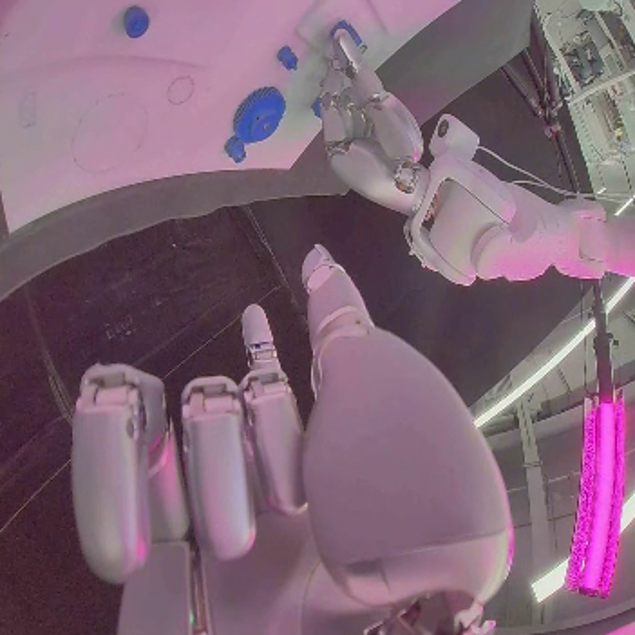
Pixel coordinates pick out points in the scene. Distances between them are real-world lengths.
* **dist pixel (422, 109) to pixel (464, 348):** 91 centimeters
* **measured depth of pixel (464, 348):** 107 centimeters
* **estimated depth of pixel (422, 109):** 50 centimeters
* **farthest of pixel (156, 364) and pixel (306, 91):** pixel (156, 364)
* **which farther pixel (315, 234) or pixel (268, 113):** pixel (315, 234)
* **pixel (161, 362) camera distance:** 67 centimeters
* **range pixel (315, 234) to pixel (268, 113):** 79 centimeters
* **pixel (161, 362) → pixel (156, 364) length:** 2 centimeters
